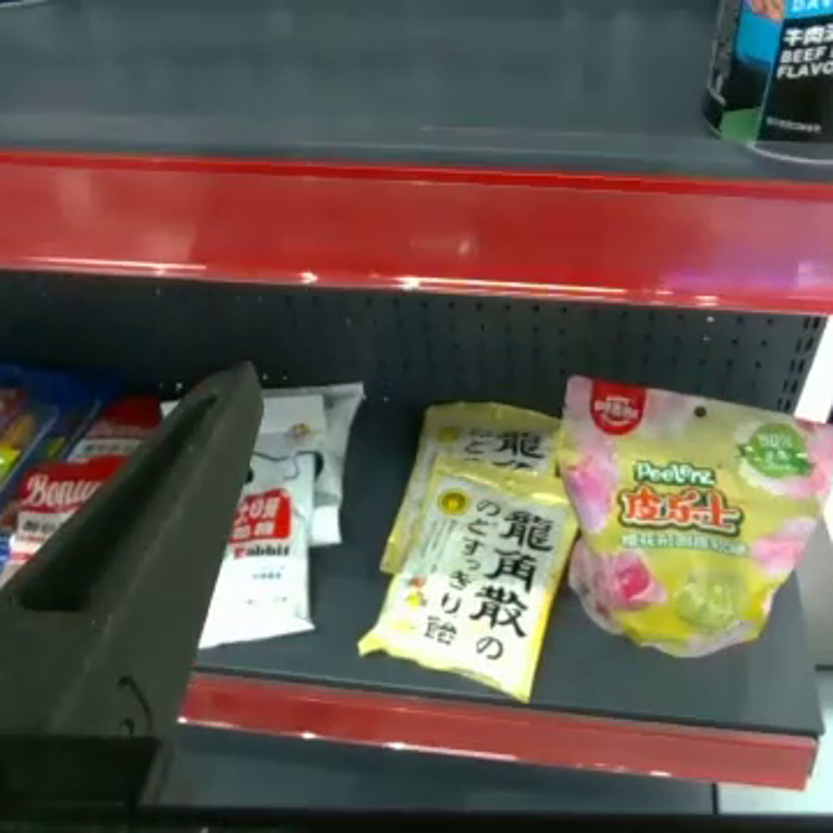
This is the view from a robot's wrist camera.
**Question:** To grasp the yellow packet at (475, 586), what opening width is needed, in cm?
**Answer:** The real-world width of the yellow packet at (475, 586) is close to 12 centimeters.

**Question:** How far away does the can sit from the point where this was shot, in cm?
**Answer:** Along the camera's viewing axis, the can is 21 centimeters out.

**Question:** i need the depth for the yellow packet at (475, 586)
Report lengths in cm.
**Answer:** The yellow packet at (475, 586) is at a depth of 60 centimeters.

